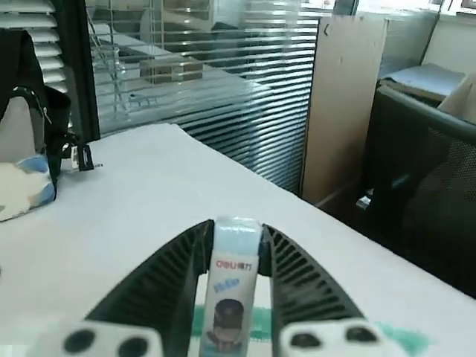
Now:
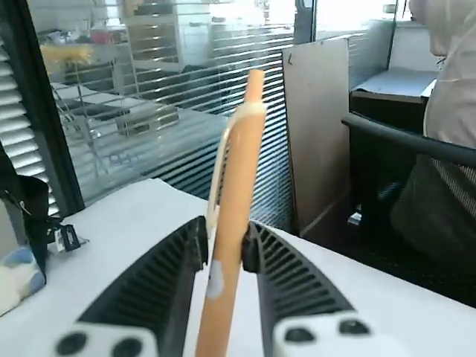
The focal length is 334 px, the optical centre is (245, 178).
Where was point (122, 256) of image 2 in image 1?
[131, 188]
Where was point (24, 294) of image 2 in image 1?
[33, 204]
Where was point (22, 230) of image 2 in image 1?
[42, 138]
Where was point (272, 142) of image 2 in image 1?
[291, 115]
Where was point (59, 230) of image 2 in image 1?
[75, 147]
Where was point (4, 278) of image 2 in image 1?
[17, 182]
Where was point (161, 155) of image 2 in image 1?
[181, 104]
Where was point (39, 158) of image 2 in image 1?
[63, 78]
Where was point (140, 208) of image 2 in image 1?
[153, 149]
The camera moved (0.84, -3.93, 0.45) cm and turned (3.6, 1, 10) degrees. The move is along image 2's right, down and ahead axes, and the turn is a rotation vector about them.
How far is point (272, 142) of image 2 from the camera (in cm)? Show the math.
Same point in image 1: (291, 115)
Lens distortion: small
Without the rotation = (291, 115) rotated by (-3.6, -1, -10) degrees = (275, 130)
Shift in y = 130 - 142 = -12 px
Pixels from centre = 130 - 178 = -48 px
Depth = (focal length × move down - pixels from centre × move ahead) / shift = (334 × (-3.93) - (-48) × 0.45) / (-12) = (-1312.62 - (-21.6)) / (-12) = -1291.02 / (-12) = 107.6 cm
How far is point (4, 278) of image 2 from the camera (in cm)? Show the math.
Same point in image 1: (17, 182)
Lens distortion: small
Without the rotation = (17, 182) rotated by (-3.6, -1, -10) degrees = (13, 244)
Shift in y = 244 - 278 = -34 px
Pixels from centre = 244 - 178 = 66 px
Depth = (focal length × move down - pixels from centre × move ahead) / shift = (334 × (-3.93) - 66 × 0.45) / (-34) = (-1312.62 - 29.7) / (-34) = -1342.32 / (-34) = 39.5 cm
